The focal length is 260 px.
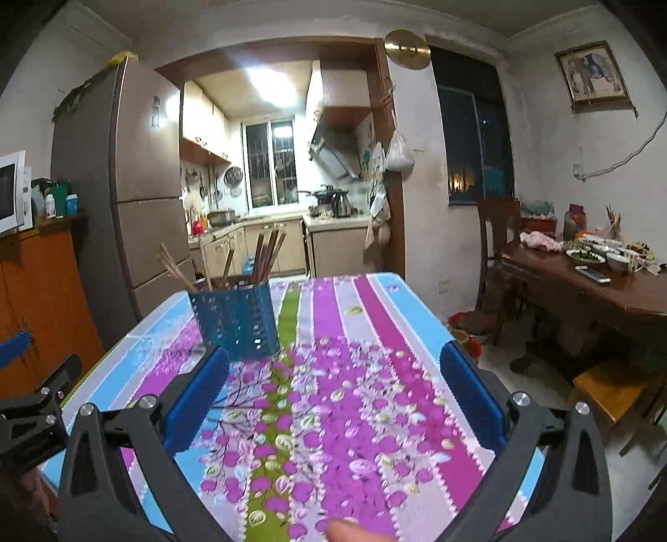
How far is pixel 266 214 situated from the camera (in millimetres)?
3365

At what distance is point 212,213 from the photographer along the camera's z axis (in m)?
2.83

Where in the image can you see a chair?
(498, 238)

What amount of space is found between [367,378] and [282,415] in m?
0.14

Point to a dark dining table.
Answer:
[592,283]

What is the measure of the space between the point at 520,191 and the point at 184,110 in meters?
2.97

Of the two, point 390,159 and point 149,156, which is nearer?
point 149,156

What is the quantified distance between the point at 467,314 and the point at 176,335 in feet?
5.95

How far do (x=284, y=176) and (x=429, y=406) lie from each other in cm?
371.7

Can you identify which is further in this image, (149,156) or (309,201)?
(309,201)

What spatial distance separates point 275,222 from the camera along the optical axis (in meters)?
3.15

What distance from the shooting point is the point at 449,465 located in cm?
20.2

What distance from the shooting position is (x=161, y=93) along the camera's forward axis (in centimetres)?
82.7

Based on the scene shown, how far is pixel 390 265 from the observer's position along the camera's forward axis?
6.002 feet

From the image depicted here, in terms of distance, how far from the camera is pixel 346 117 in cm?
185.4

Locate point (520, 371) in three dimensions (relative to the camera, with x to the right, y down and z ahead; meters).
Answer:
(1.099, 0.566, 1.136)

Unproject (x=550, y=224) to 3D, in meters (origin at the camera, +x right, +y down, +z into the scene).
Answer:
(1.664, -0.396, 1.419)

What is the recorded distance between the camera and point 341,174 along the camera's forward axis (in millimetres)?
2626

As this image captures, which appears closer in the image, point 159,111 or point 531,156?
point 159,111
